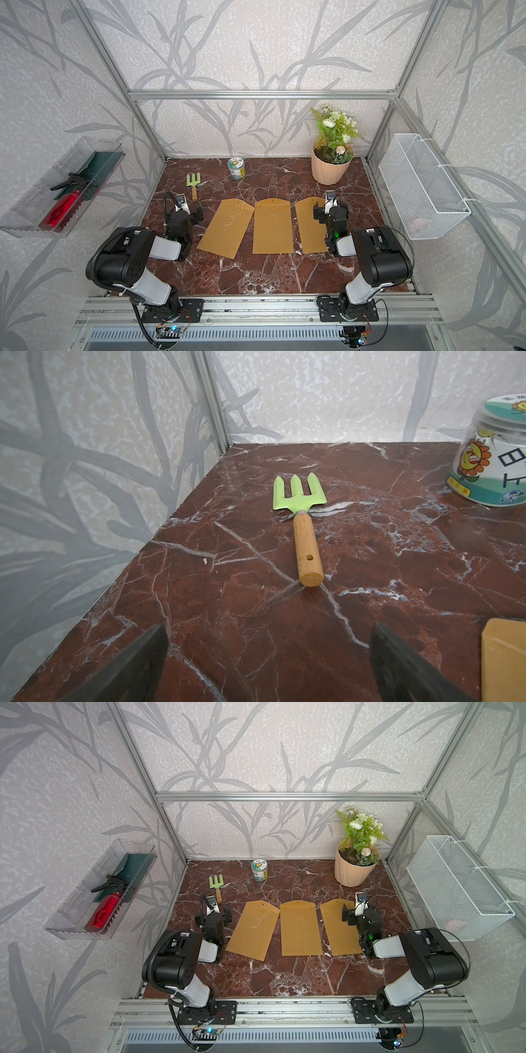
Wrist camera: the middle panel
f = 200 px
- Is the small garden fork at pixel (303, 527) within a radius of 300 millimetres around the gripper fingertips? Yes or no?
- Yes.
